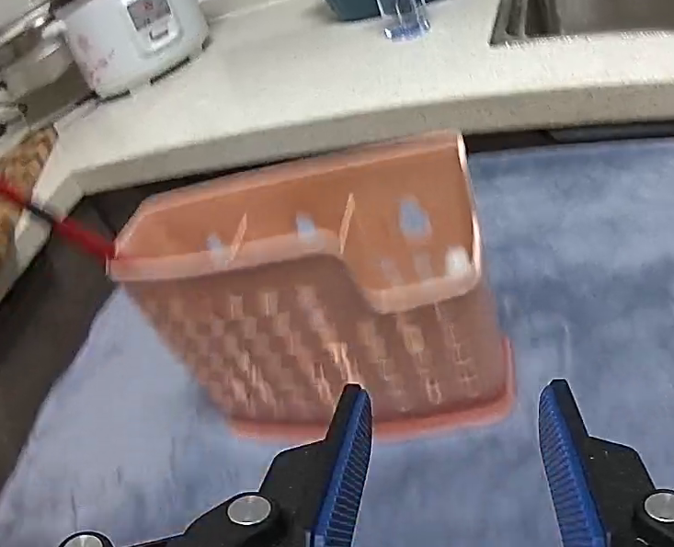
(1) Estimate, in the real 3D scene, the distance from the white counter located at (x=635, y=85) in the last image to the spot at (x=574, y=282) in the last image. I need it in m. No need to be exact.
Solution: 0.22
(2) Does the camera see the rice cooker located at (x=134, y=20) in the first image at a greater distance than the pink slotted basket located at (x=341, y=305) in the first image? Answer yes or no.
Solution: yes
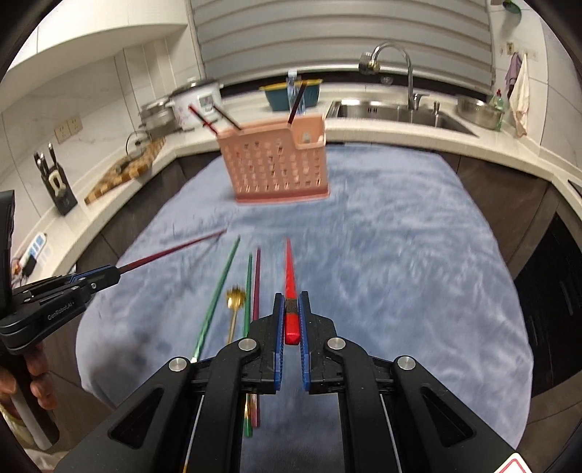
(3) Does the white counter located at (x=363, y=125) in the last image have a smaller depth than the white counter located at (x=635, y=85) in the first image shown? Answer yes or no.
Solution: no
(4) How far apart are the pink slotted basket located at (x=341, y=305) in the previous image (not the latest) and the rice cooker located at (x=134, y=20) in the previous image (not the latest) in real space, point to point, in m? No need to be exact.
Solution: 0.77
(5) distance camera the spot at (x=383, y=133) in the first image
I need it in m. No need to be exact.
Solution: 0.54
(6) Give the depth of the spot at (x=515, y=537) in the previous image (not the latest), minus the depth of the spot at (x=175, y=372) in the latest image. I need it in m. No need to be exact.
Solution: 0.19
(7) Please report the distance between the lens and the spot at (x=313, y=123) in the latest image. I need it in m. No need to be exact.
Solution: 0.36
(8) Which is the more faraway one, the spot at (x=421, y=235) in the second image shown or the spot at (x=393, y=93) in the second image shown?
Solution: spot at (x=393, y=93) in the second image shown
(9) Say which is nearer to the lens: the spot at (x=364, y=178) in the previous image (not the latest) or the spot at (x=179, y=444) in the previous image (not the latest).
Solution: spot at (x=364, y=178) in the previous image (not the latest)
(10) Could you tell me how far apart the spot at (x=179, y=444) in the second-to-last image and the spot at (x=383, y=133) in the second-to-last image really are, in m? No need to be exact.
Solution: 0.34
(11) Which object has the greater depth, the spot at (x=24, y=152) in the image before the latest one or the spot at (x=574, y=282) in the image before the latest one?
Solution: spot at (x=24, y=152) in the image before the latest one
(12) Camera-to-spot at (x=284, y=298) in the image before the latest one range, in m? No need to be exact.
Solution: 0.26
